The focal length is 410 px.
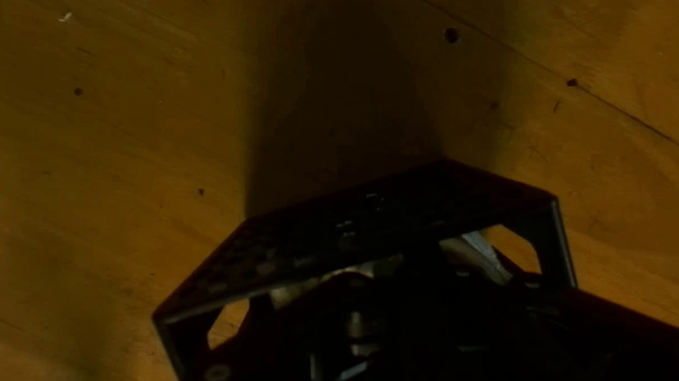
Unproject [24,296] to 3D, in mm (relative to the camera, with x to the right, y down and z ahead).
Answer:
(-209, 70, 274)

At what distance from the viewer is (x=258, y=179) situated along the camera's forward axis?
258mm

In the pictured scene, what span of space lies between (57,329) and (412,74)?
11.25 inches

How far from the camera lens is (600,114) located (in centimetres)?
24.8

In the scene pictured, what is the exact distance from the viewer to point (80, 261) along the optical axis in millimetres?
269

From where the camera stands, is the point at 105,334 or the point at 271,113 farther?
the point at 105,334

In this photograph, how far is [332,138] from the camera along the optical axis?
9.94 inches

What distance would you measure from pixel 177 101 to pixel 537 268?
0.812ft

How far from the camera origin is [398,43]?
24.2 cm

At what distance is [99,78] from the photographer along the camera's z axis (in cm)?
24.8

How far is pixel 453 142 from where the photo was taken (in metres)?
0.252

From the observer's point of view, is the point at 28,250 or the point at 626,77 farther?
the point at 28,250

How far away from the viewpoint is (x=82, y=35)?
24.4 cm

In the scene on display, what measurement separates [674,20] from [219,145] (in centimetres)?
27.4

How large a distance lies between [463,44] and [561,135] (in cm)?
8.0

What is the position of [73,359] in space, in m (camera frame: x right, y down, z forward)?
(-0.182, 0.116, 0.282)

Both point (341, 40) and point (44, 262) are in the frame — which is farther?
point (44, 262)

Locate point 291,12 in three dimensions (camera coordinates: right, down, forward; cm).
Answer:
(-2.8, -10.2, 24.0)

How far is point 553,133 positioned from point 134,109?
0.252 m

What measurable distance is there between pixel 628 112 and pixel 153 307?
0.321 meters

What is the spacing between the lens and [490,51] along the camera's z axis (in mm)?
242
